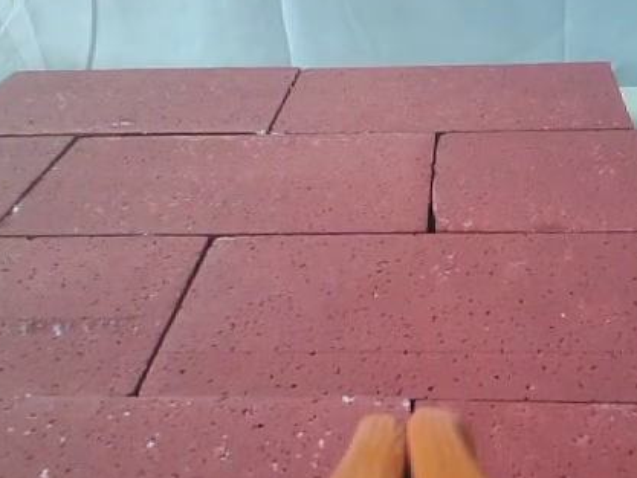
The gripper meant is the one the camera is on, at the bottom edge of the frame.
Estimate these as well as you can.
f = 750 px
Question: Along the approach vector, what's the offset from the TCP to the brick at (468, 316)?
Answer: 20.3 centimeters

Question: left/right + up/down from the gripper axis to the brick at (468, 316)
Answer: Right 2.7 centimeters / down 6.5 centimeters

